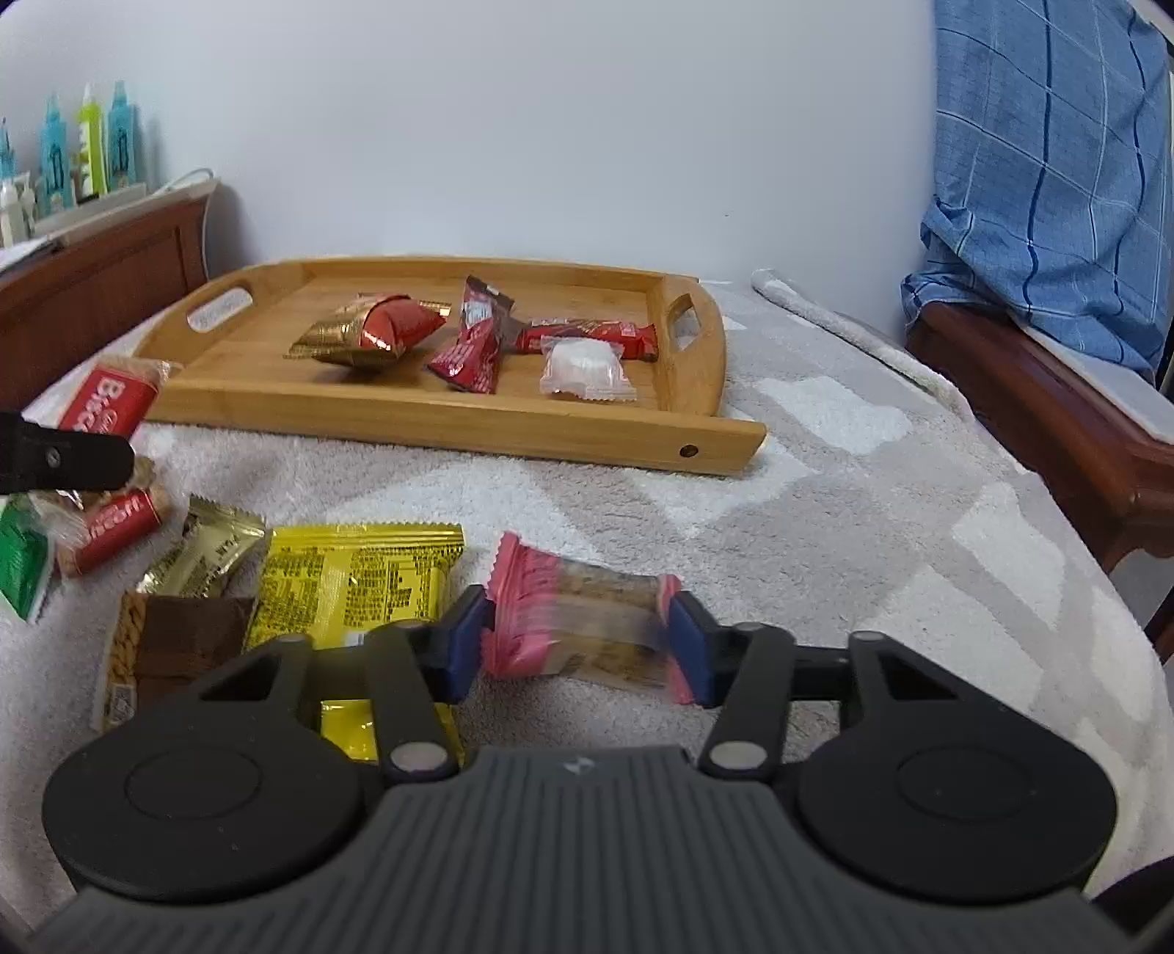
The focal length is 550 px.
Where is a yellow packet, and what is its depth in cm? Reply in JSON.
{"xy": [336, 581], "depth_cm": 15.3}
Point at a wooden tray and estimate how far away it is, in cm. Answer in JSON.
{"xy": [295, 395], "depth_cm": 22.5}
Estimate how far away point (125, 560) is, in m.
0.169
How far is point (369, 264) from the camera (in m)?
0.429
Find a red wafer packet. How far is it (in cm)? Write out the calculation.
Location: (637, 339)
Edges: (518, 333), (656, 342)
Size in pixels = sqrt((656 - 518)^2 + (342 - 333)^2) = 138 px
Physical size: about 8.1 cm
Distance = focal length * physical size / size in pixels = 550 * 8.1 / 138 = 32.3 cm
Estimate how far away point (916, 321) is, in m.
0.553
